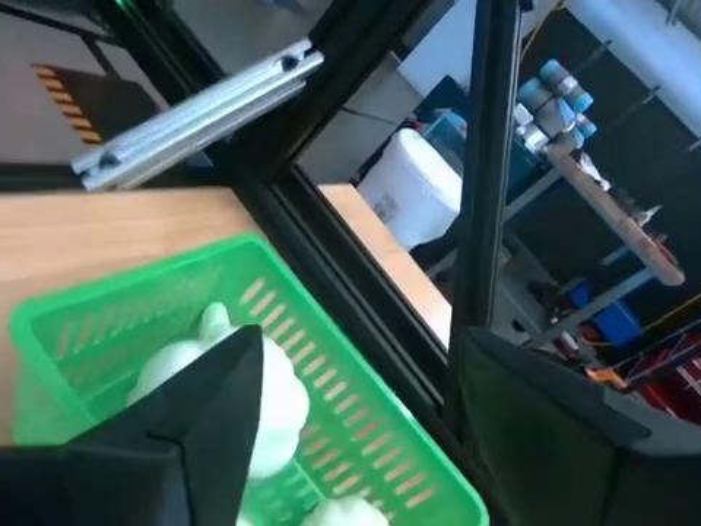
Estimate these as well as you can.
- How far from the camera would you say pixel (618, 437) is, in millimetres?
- 64 millimetres.
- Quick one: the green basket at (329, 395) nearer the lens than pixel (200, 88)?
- Yes.
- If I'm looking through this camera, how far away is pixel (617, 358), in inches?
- 132.8 inches.
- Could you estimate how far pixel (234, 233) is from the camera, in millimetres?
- 295 millimetres.
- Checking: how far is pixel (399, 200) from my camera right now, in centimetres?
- 201.6 centimetres.
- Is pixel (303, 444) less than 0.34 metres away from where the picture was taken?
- Yes.
